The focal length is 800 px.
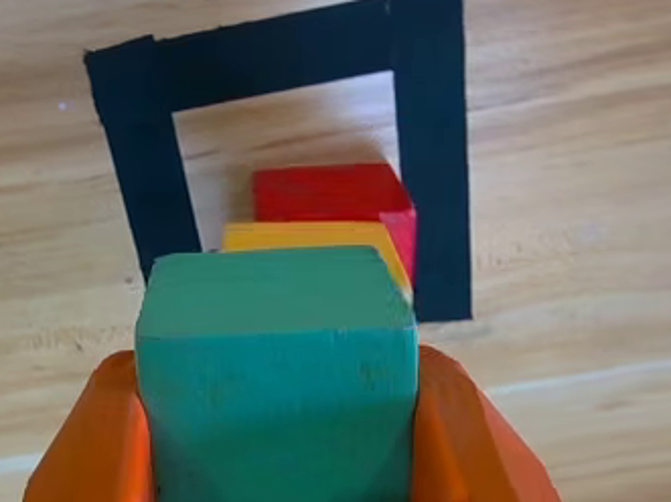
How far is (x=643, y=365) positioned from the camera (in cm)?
28.0

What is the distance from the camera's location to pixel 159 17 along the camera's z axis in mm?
215

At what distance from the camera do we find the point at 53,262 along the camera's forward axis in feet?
0.78

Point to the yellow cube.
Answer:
(317, 237)

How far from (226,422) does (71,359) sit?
0.16m

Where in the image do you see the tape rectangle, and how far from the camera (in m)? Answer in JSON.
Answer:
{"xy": [146, 144], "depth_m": 0.228}

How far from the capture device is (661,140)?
24.8 centimetres

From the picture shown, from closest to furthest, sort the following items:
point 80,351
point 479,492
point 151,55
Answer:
point 479,492
point 151,55
point 80,351

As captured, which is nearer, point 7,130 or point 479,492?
point 479,492

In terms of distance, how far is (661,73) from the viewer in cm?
24.0

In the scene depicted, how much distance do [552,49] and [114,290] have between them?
0.473ft

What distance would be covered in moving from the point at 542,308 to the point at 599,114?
0.06m

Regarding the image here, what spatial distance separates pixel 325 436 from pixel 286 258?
1.31 inches

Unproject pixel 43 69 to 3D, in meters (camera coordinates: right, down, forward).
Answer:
(-0.080, -0.050, 0.216)

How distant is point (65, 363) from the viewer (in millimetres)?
253

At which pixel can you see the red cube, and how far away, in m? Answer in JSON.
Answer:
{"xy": [331, 195], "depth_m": 0.216}

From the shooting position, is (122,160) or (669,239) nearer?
(122,160)

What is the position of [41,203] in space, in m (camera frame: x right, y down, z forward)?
(-0.087, -0.015, 0.231)

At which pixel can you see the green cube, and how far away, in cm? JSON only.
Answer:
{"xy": [276, 397], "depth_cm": 11.2}

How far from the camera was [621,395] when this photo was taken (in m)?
0.28

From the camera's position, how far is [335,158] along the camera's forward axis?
23.8 cm
